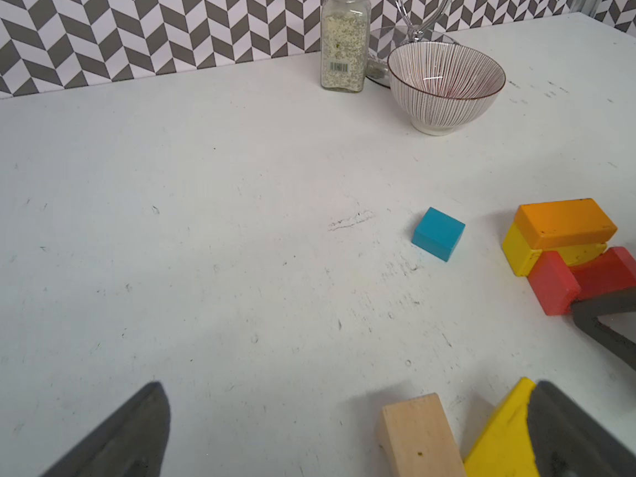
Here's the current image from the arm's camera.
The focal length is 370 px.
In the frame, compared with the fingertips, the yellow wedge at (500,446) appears lower.
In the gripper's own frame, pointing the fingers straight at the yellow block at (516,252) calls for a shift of 5.0 in right and 2.7 in down.
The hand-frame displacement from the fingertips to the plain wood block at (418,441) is 1.4 in right, 3.3 in down and 1.6 in forward.
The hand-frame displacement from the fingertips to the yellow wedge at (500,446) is 3.1 in right, 3.9 in down and 1.9 in forward.
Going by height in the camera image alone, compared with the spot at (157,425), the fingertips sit higher.
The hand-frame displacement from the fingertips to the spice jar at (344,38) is 0.3 in right, 1.8 in up and 14.1 in forward.
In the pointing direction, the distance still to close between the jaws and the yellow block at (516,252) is 6.2 in.
